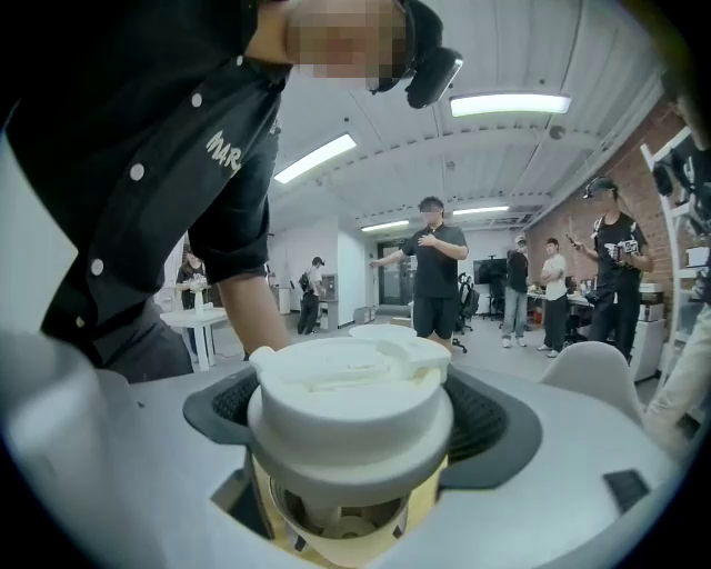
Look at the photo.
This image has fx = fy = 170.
### Range to the point at [296, 273] (meters)?
4.60

### Find the depth of the point at [401, 299]. Answer in meters.
5.66

### Depth to the point at [489, 215], please. Answer in meters.
3.39

### The point at [459, 198] — depth (meters)?
3.12

### Give me the range from the camera to the point at [303, 178]. Answer in meters.
2.63

### Report the point-to-point distance between the point at [300, 171] and the point at [401, 299]. Answer in meters.
4.87

